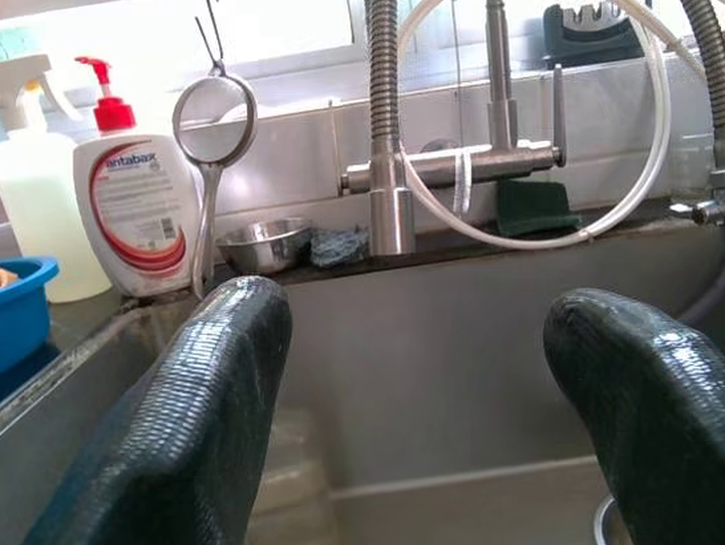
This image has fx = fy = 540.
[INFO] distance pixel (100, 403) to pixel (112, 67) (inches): 10.5
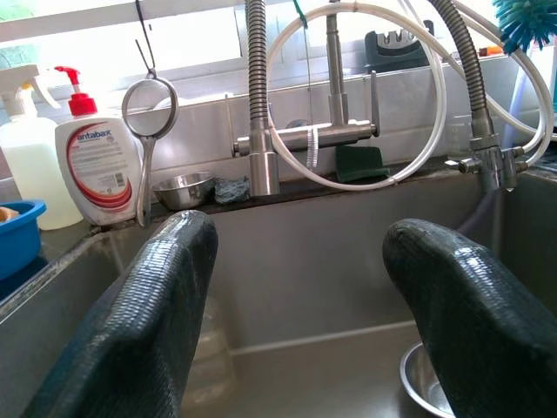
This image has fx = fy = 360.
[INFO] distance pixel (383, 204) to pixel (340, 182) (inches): 2.5
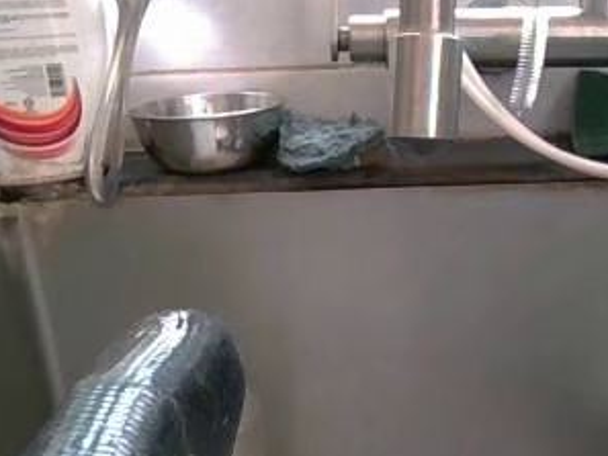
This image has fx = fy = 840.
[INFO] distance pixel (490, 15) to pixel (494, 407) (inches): 8.8
